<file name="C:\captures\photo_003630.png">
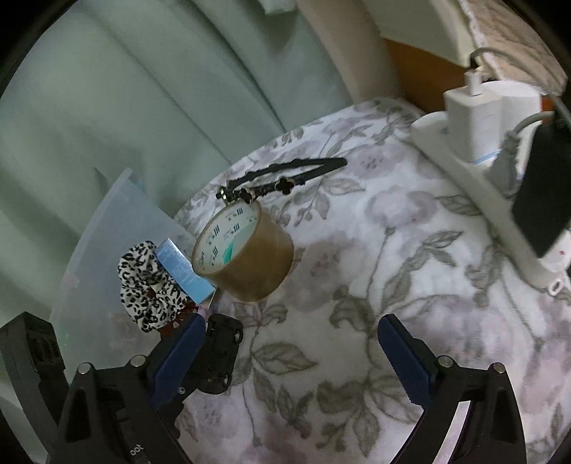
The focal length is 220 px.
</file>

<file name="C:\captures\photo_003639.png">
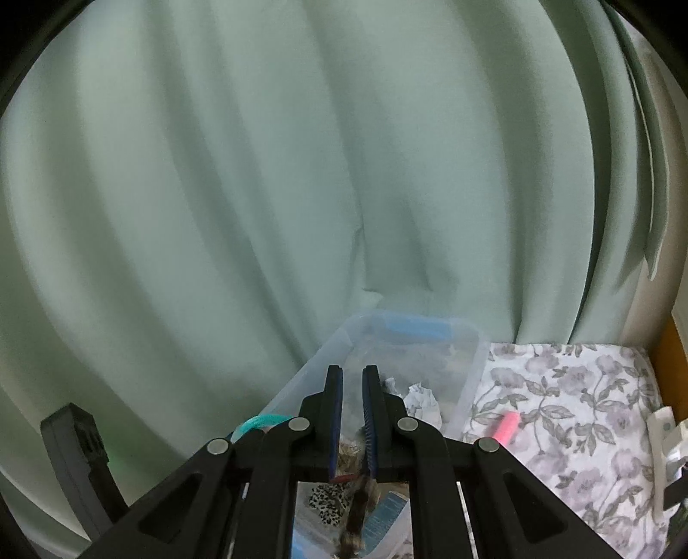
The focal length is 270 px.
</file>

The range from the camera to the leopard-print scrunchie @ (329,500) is 11.4 inches.
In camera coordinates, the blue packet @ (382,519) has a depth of 6.9 inches.
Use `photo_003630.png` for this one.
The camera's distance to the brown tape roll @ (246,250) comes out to 6.6 inches.
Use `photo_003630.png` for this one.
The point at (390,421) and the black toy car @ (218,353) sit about 5.8 inches from each other.
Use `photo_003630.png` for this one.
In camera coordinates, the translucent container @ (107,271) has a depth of 7.4 inches.
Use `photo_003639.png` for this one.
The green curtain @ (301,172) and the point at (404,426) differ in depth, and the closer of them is the point at (404,426).
